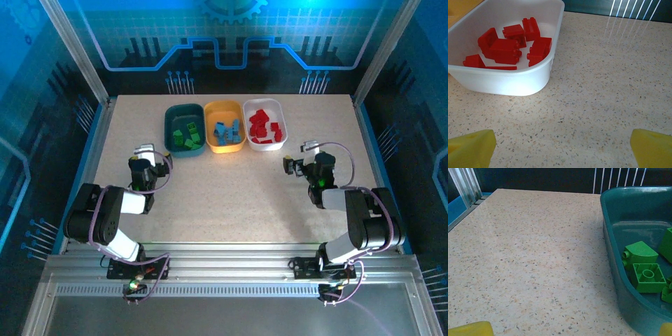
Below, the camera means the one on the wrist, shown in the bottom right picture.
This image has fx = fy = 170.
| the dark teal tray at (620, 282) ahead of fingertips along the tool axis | 2.3 inches |
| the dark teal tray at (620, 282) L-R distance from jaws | right: 1.6 inches |
